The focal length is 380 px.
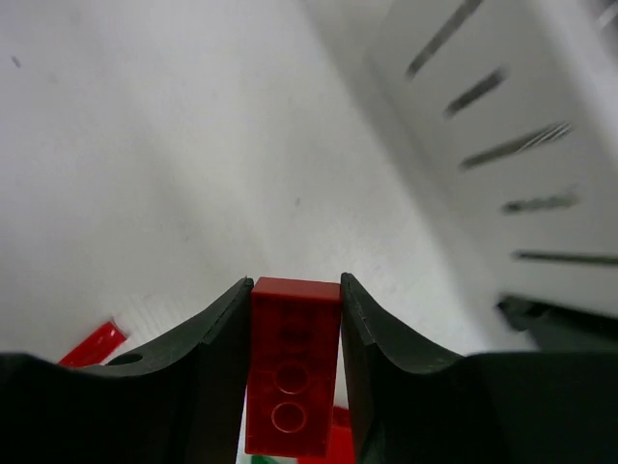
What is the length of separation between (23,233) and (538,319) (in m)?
0.308

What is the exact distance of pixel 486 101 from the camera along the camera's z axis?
180mm

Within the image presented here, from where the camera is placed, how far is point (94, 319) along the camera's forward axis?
22.1 cm

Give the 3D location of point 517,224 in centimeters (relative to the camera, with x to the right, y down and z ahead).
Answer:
(11.6, -0.6, 21.4)

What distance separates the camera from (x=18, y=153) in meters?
0.216

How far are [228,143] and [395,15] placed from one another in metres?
0.118

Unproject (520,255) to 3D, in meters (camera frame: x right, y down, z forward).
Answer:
(0.126, 0.013, 0.227)

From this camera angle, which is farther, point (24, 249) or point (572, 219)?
point (24, 249)

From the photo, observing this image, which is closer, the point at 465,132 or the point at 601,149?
the point at 601,149

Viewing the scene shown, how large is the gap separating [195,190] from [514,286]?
21.6cm

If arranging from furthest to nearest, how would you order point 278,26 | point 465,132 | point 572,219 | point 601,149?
point 278,26, point 465,132, point 572,219, point 601,149

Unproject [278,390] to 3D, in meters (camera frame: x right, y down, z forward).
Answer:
(-0.011, 0.055, 0.135)

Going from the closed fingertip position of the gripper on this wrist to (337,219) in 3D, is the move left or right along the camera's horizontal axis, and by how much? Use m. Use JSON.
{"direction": "right", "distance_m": 0.022}

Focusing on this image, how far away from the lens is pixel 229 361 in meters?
0.100

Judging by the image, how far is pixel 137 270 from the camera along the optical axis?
0.735ft

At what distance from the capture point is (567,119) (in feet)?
0.478

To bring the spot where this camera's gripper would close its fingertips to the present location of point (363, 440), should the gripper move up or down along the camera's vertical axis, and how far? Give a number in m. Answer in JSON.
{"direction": "down", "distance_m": 0.024}

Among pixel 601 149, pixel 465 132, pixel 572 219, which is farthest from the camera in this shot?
pixel 465 132

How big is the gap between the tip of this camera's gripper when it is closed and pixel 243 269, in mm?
90

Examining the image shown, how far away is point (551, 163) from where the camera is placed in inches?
6.51

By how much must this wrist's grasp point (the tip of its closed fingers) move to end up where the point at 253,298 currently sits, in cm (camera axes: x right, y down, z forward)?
(-1.5, 0.3, -1.6)

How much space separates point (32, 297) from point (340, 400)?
0.193m

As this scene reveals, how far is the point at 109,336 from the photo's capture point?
0.722 ft

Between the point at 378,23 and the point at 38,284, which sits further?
the point at 378,23

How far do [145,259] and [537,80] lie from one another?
215mm

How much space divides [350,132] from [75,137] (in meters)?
0.163

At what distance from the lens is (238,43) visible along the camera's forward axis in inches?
9.11
